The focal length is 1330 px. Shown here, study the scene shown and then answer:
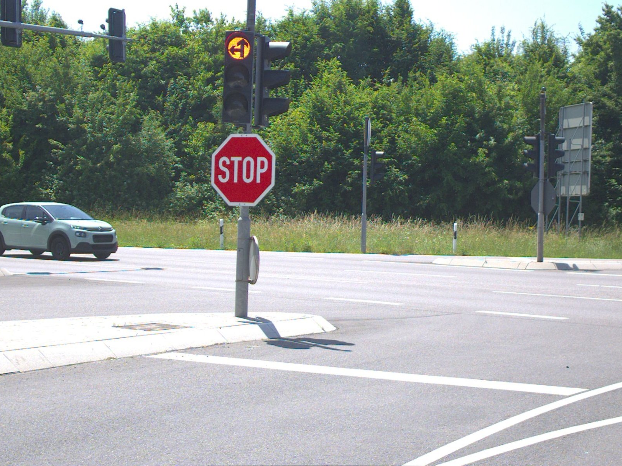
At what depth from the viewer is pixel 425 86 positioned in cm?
6189

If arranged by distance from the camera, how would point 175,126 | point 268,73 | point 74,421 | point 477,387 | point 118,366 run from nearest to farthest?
point 74,421
point 477,387
point 118,366
point 175,126
point 268,73

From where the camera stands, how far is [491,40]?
6963cm

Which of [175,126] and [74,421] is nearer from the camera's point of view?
[74,421]

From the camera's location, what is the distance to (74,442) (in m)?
8.57

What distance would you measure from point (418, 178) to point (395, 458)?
51.4 meters

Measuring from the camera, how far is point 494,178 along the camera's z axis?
5848 cm

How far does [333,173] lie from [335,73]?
8.86 meters

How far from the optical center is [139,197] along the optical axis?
6136 cm

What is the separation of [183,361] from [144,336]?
3.31 feet

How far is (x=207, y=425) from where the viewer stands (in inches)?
371

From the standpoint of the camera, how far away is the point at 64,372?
12118 mm

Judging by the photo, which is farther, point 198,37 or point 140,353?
point 198,37

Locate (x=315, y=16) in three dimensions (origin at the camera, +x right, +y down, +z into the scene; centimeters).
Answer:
(22, -1117, 6923)

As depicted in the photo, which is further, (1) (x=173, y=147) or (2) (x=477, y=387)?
(1) (x=173, y=147)

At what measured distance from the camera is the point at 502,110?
60244mm

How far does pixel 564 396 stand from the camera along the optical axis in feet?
37.5

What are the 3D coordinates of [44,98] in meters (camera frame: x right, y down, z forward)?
(-12.65, -6.34, 63.08)

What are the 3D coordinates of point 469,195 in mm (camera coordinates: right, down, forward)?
(7061, -1671, 59282)

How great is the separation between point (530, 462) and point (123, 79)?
191 feet

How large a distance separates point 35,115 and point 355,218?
21121 mm

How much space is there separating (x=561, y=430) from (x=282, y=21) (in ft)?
204

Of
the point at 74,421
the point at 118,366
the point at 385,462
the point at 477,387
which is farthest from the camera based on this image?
the point at 118,366
